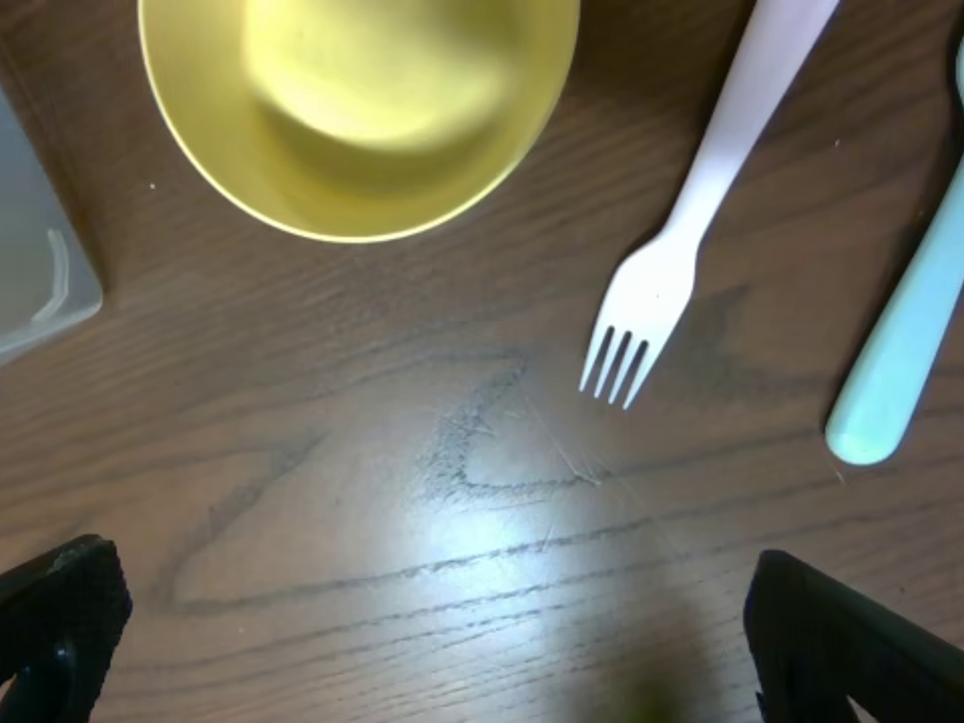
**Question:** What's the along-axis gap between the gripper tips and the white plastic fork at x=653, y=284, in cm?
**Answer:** 13.4

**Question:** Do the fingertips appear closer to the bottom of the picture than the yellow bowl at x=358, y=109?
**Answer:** yes

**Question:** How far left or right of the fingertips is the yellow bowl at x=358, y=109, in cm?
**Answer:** left 2.4

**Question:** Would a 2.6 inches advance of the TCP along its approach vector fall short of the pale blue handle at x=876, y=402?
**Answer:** yes

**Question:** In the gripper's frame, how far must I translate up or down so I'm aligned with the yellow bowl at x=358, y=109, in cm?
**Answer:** up 5.7

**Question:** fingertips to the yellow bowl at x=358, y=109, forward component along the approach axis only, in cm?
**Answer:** 16.1

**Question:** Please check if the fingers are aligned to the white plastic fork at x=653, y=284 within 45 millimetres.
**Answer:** no

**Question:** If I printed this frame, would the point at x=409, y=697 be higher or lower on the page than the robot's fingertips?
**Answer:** lower

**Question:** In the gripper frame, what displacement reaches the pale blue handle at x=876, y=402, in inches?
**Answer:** right 5.8, down 1.1, forward 4.5

